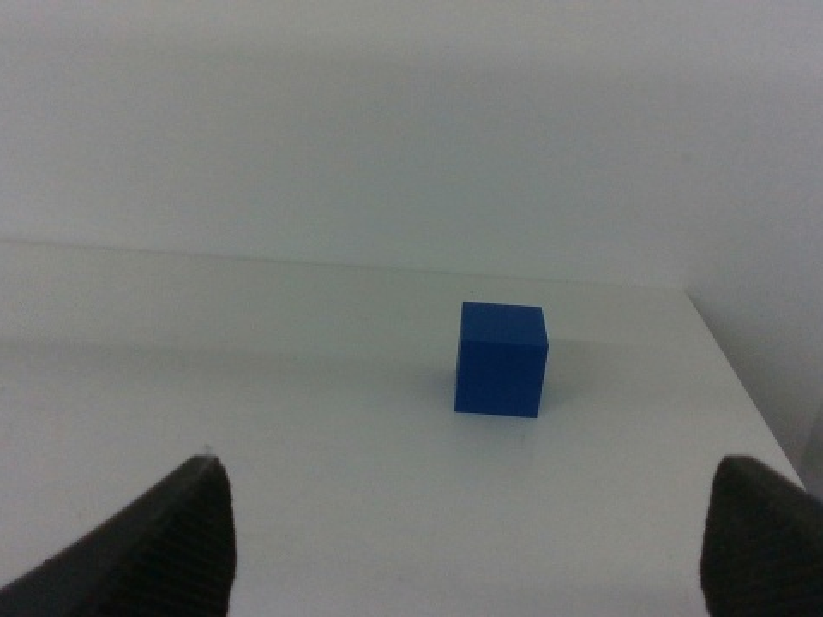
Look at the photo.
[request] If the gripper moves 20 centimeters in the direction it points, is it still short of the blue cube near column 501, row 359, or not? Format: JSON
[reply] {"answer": true}
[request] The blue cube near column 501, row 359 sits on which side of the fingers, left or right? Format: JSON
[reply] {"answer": "right"}
